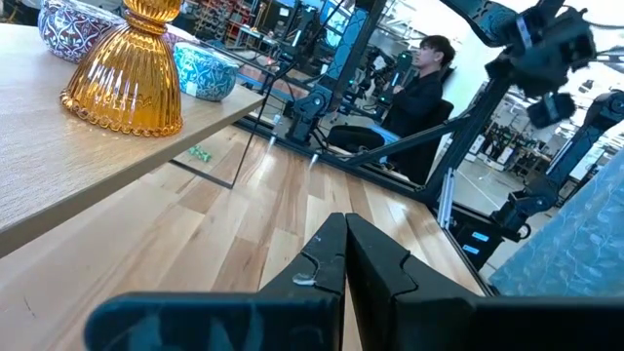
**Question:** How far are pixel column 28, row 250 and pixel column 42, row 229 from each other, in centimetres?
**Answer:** 19.5 centimetres

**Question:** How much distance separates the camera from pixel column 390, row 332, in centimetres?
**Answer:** 6.1 centimetres

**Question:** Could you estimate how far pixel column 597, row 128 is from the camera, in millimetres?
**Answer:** 729 millimetres

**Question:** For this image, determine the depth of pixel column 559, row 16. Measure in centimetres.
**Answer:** 54.0 centimetres

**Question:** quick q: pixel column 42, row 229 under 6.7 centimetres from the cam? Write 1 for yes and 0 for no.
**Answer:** 0

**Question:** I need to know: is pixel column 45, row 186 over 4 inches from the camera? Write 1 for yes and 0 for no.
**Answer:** 1

